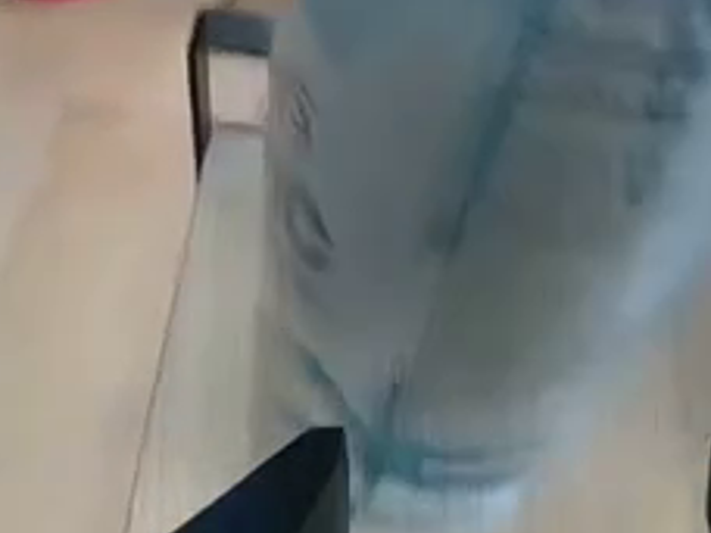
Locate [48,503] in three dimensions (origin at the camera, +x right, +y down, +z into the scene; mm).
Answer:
(-95, 74, 326)

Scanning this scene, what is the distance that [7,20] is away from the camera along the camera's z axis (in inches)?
16.90

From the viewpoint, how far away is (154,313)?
14.37 inches

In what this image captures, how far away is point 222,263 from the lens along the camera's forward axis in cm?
20.9

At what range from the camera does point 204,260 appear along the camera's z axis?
20.9 centimetres

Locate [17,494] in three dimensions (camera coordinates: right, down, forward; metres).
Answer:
(-0.105, 0.072, 0.327)

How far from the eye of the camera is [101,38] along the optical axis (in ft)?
1.410

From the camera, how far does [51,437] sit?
33.7cm

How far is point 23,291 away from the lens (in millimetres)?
364

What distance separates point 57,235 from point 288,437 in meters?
0.220

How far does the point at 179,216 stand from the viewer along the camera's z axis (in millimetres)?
388

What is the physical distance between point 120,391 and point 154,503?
0.565 feet

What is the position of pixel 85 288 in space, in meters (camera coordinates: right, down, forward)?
(-0.094, 0.008, 0.367)

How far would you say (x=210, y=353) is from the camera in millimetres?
198
